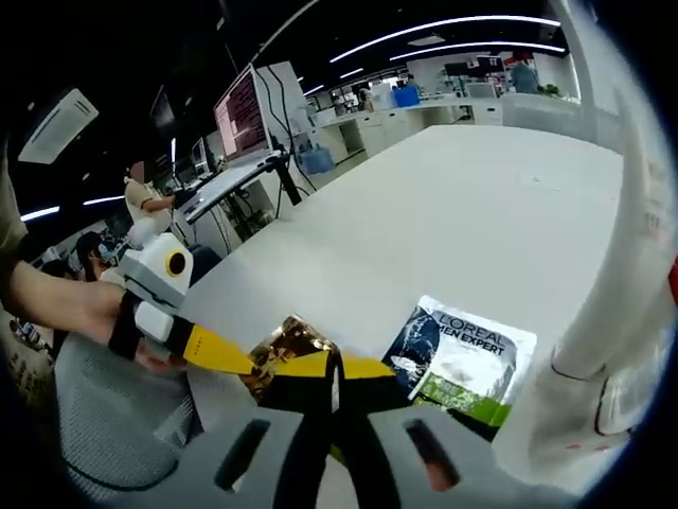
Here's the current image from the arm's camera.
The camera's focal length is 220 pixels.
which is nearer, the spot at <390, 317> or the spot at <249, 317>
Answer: spot at <390, 317>
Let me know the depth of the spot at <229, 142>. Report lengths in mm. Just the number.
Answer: 589
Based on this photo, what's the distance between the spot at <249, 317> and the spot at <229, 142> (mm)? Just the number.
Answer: 591
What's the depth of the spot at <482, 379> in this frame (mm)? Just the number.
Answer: 117
